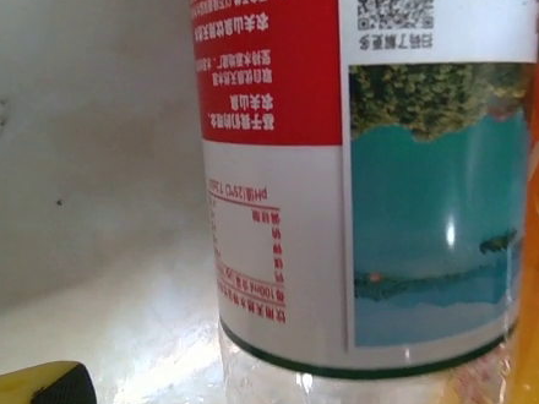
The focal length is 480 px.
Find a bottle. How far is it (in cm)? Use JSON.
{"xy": [368, 45], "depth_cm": 6.3}
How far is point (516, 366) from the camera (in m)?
0.116
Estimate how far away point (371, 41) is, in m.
0.063
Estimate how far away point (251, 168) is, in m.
0.073
